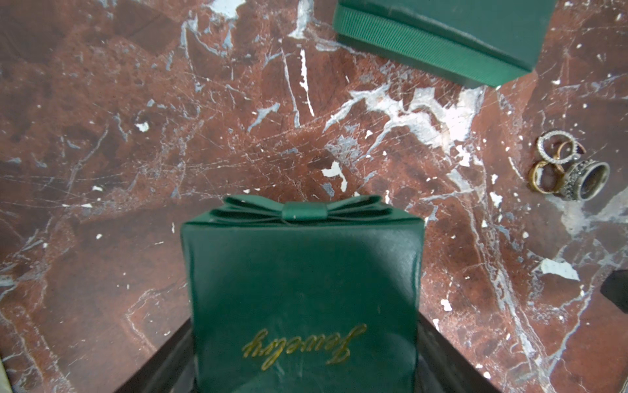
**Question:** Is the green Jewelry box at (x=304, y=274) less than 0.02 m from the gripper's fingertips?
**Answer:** No.

